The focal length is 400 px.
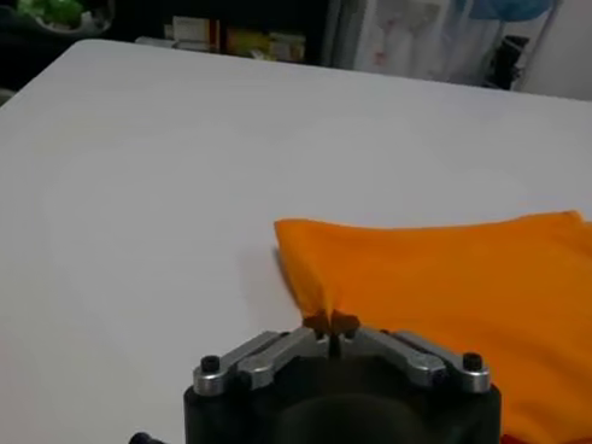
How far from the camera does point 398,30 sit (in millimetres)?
1392

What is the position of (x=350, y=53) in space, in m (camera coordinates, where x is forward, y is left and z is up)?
(1.470, -0.201, 0.620)

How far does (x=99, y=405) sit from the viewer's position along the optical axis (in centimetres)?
19.3

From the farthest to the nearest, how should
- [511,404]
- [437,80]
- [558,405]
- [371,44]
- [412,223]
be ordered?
[437,80] > [371,44] > [412,223] > [511,404] > [558,405]

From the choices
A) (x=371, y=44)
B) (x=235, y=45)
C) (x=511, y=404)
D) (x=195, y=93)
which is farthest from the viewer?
(x=235, y=45)

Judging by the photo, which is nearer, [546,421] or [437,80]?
[546,421]

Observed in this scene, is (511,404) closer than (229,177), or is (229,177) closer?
(511,404)

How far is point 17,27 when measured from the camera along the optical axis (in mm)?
1387

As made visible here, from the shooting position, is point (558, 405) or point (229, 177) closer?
point (558, 405)

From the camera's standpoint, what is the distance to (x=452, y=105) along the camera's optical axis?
56.5 cm

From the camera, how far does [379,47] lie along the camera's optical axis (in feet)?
4.671

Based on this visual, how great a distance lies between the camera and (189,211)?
31.1cm

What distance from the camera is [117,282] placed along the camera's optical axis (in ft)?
0.822

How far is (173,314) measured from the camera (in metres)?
0.238

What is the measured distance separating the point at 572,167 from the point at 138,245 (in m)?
0.488

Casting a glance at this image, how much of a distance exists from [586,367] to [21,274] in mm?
352

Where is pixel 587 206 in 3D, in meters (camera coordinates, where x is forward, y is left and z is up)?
(0.398, -0.301, 0.015)

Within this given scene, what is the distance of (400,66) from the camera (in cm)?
148.2

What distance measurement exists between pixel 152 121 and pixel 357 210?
0.232m

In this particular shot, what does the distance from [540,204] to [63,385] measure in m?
0.420

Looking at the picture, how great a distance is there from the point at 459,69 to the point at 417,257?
1870 millimetres

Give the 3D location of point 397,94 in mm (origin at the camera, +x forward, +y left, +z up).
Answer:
(567, -145, 181)

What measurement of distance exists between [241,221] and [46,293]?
13.6 cm
